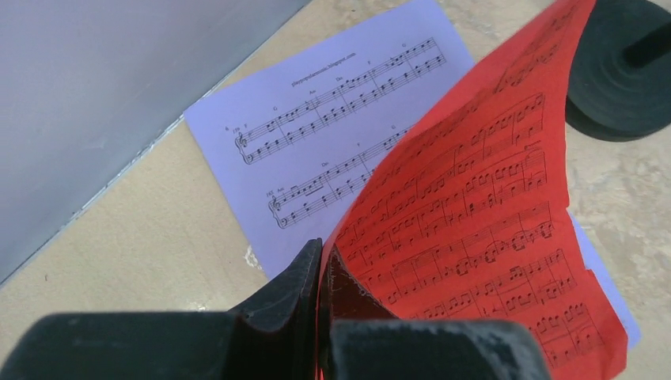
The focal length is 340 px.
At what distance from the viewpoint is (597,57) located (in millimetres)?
245

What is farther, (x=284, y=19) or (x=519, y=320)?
(x=284, y=19)

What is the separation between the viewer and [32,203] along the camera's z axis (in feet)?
0.780

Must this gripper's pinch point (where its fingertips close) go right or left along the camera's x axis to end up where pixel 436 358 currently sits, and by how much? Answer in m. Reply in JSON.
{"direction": "right", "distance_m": 0.016}

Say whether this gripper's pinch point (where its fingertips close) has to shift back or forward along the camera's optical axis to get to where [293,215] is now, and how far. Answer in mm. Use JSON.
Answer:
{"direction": "forward", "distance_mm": 97}

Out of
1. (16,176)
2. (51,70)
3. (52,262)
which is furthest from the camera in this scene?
(52,262)

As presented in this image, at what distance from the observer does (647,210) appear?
24.7cm

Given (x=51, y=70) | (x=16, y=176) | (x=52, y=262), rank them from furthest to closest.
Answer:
(x=52, y=262), (x=16, y=176), (x=51, y=70)

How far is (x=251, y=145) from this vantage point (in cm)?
25.2

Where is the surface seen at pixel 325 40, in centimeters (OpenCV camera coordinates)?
(-1.1, -11.6, 26.3)

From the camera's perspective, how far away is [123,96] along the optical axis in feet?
0.767

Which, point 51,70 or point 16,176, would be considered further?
point 16,176

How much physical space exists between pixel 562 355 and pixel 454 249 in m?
0.099

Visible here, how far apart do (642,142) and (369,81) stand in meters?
0.211

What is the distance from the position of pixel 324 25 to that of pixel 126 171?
0.186 m

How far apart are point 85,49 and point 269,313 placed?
8.05 inches

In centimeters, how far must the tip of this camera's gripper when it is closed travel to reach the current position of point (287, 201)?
10.4

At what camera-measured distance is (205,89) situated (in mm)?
262

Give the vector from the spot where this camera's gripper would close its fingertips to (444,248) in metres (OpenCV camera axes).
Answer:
(0.079, 0.015, 0.086)

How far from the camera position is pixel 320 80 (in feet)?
0.849

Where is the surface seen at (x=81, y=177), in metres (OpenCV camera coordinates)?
(-0.191, -0.010, 0.250)

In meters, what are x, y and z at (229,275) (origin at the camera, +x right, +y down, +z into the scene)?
(-0.079, 0.059, 0.241)

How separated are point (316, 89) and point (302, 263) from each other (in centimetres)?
17.7

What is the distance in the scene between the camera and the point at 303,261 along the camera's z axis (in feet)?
0.371

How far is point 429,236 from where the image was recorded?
23.4 centimetres

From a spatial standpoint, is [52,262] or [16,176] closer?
[16,176]

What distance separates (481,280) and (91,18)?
0.927 ft
